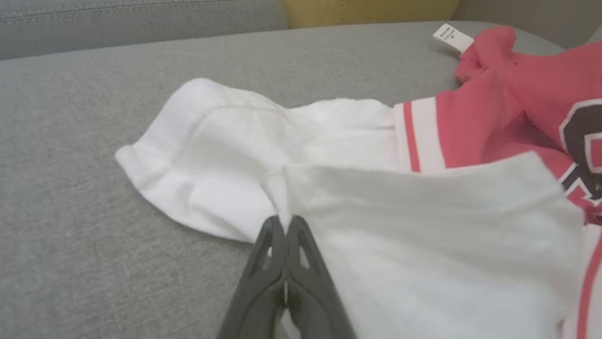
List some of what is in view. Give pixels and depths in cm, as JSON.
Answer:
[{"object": "white sleeve", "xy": [426, 244], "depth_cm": 10.9}]

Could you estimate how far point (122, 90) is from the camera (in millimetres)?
182

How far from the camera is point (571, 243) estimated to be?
112 mm

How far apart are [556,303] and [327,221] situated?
7.9 cm

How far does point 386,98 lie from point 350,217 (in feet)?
0.45

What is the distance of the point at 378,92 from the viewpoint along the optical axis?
231mm

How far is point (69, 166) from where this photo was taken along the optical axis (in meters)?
0.13

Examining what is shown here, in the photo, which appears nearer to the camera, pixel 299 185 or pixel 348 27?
pixel 299 185

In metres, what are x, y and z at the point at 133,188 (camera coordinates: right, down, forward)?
(-0.069, 0.008, 0.132)

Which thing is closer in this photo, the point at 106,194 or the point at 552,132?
the point at 106,194

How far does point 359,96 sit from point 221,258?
14.7 centimetres

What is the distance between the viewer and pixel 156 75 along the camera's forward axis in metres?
0.20

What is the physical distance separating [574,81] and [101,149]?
0.783 ft

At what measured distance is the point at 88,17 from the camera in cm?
33.1

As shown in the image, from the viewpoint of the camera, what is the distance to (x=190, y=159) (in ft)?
0.42

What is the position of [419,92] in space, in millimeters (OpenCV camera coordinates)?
(84, -55, 244)

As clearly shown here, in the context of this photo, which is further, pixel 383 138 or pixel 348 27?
pixel 348 27

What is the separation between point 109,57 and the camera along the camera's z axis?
21.2 cm
